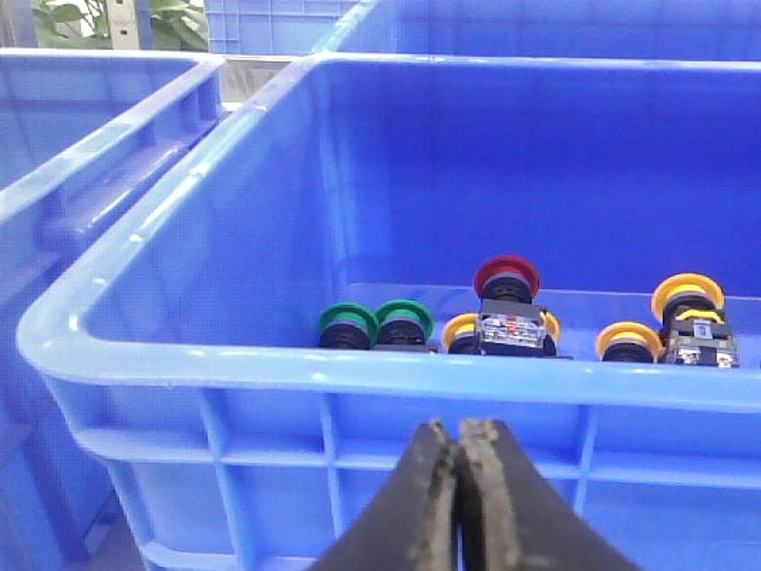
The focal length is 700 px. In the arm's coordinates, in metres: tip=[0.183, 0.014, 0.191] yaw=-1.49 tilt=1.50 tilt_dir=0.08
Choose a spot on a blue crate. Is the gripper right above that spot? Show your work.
Blue crate: pixel (428, 373)
Where the gripper would land: (453, 532)
Error right in the image ≈ -0.006 m
Error up in the image ≈ 0.053 m
Image right, in the arm's axes = (cos(yaw), sin(yaw)) = (cos(-1.49), sin(-1.49)) = (0.081, -0.997)
Image up, in the arm's axes = (-sin(yaw), cos(yaw)) = (0.997, 0.081)
Move = error right * image right + error up * image up = -0.006 * (0.081, -0.997) + 0.053 * (0.997, 0.081) = (0.052, 0.010) m
Target = tip + move = (0.183, 0.014) + (0.052, 0.010) = (0.235, 0.024) m
Length of the move = sqrt(0.052^2 + 0.010^2) = 0.053 m
Lined up (within 0.02 m)? 0.053 >= 0.02, so no
